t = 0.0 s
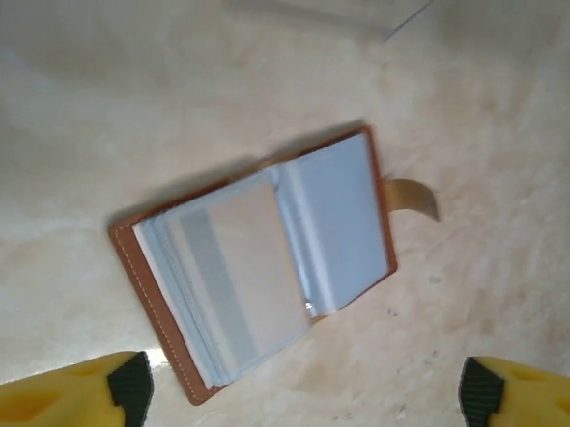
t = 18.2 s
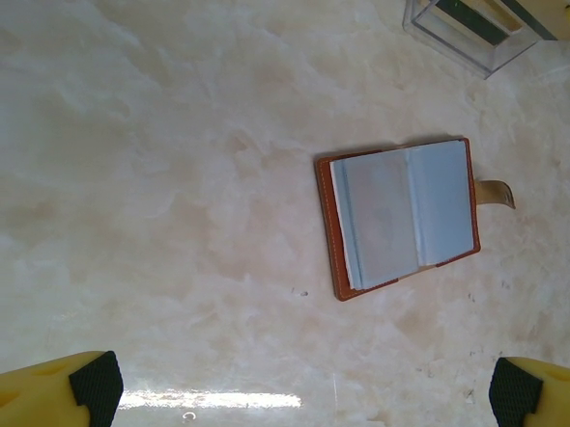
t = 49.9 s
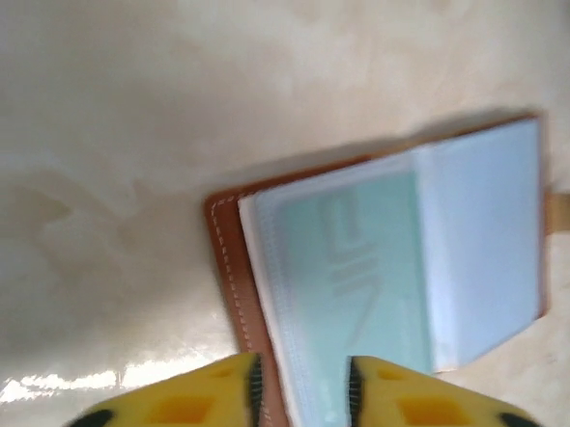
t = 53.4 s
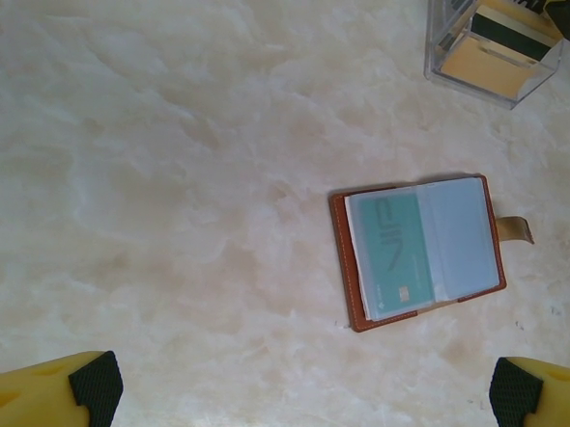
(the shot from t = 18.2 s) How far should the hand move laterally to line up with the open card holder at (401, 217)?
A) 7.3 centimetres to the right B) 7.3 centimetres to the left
A
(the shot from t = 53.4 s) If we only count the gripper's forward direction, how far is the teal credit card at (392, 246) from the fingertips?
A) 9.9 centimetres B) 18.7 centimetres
B
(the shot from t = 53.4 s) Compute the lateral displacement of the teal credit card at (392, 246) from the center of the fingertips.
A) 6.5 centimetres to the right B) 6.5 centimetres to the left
A
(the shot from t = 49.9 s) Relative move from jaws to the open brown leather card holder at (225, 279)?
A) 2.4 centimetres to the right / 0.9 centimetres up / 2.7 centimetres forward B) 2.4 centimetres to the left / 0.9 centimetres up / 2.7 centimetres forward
B
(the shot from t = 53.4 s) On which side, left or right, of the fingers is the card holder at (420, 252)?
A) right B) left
A
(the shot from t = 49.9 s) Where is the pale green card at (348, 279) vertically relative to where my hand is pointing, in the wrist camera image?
0.2 centimetres up
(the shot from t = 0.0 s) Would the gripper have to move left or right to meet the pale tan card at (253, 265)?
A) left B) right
A
